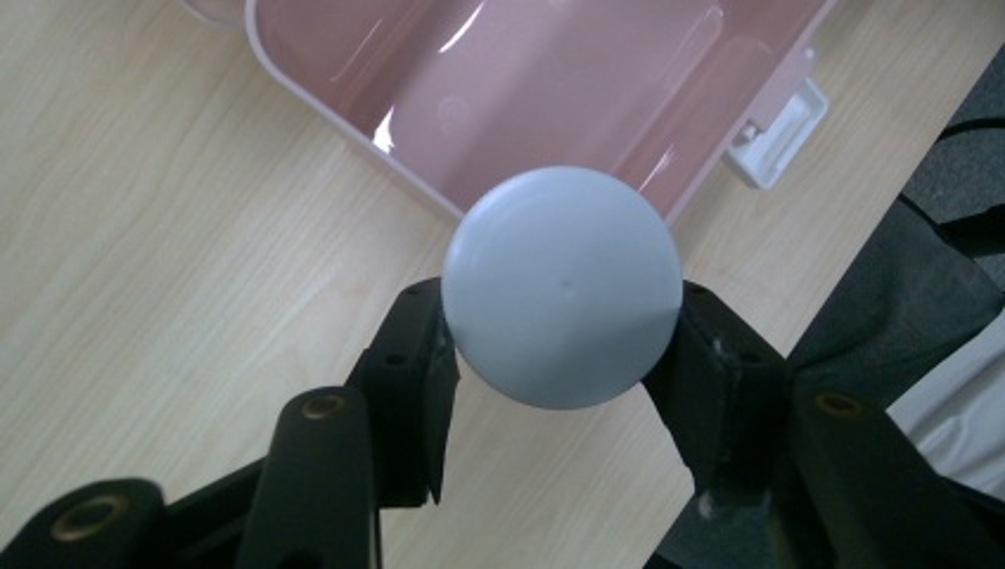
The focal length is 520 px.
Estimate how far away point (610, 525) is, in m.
0.32
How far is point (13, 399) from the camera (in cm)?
27.3
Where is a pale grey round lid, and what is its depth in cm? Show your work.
Position in the image: (562, 280)
Opposite edges: (442, 286), (681, 286)
Size in the image = 681 - 442 = 239 px
Real size: about 4.1 cm
Distance = focal length * real size / size in the image = 520 * 4.1 / 239 = 8.9 cm
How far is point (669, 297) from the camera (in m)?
0.09
